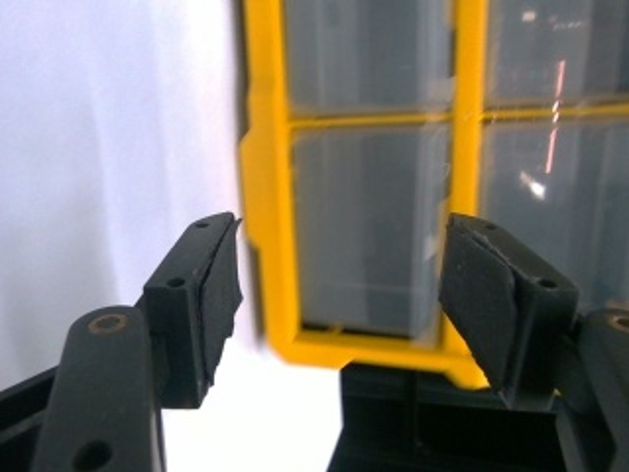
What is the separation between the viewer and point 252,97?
0.710 feet

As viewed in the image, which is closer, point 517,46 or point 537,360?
point 537,360

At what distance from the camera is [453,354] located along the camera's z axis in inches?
8.78

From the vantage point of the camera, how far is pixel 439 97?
195 millimetres

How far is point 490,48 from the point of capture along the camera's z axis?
19.3cm

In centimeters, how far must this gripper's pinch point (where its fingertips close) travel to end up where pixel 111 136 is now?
8.7

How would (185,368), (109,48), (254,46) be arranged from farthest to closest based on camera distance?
(254,46) > (109,48) > (185,368)

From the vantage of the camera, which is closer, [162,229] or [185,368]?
[185,368]

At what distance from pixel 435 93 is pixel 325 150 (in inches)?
2.38

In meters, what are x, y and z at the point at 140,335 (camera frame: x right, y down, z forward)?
(-0.025, 0.015, 0.062)

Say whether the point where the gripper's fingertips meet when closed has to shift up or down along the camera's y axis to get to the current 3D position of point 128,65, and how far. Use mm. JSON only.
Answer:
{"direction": "up", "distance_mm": 65}

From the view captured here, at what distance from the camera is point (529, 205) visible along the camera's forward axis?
203 millimetres

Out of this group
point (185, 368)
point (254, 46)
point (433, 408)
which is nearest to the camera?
point (185, 368)

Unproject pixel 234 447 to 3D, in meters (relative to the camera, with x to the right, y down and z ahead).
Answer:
(-0.044, 0.116, 0.232)

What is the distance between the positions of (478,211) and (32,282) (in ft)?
0.609

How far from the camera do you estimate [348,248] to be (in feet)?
0.768

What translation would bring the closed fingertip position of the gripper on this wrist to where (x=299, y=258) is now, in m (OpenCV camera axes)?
(-0.015, 0.006, 0.132)

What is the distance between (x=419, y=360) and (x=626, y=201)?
0.121 m

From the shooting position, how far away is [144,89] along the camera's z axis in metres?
0.154

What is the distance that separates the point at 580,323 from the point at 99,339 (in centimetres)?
7.7

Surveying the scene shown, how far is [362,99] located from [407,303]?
0.108m

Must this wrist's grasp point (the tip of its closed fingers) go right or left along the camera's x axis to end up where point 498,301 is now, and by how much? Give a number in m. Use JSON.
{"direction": "right", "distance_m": 0.029}

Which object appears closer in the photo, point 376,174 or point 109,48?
point 109,48

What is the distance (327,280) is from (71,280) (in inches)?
5.60

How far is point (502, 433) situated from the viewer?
3.645 ft

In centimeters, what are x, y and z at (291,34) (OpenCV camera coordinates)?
(-1.1, -10.1, 21.3)

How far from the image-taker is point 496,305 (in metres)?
0.083
